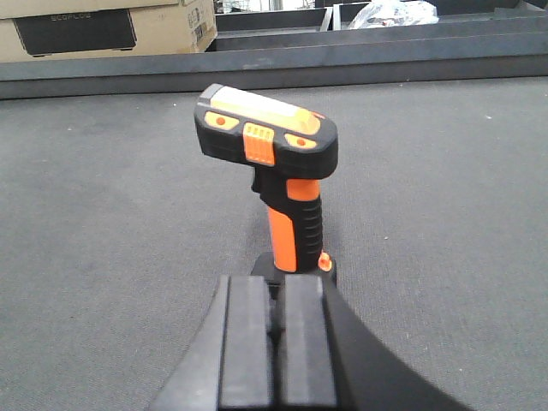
Prompt: is point 390,115 more distant from the lens than point 242,281
Yes or no?
Response: yes

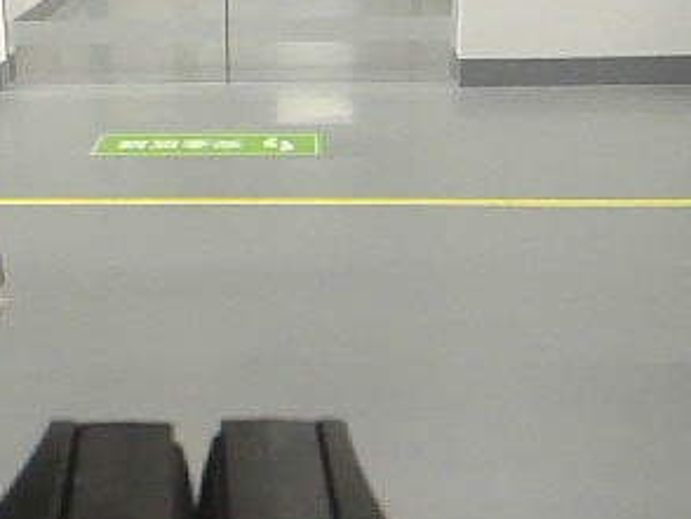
Prompt: is point 600,304 more distant from the lens than point 236,412
Yes or no?
Response: yes

